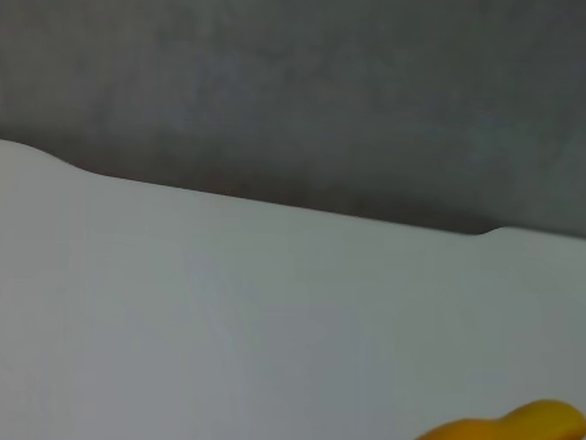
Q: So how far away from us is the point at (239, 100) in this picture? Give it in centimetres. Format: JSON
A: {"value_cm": 53.3}
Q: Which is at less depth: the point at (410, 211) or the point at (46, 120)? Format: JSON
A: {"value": "point at (46, 120)"}
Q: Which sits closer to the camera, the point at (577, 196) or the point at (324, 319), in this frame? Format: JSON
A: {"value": "point at (324, 319)"}
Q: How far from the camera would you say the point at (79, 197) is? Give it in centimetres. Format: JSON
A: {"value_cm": 46.8}
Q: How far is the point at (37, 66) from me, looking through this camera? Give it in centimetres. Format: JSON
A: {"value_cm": 49.0}
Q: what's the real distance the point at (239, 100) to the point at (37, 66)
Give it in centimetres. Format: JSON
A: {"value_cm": 13.2}
